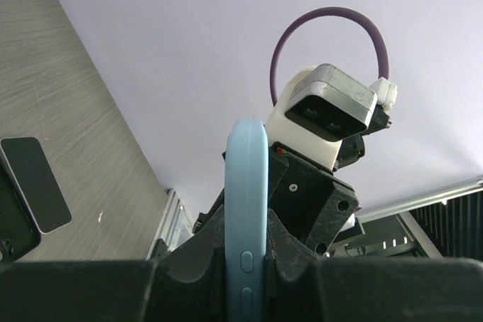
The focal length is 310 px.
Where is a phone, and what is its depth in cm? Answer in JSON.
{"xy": [20, 149], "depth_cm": 44.5}
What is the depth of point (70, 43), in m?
0.660
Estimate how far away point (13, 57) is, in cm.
49.4
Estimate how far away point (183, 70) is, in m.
0.771
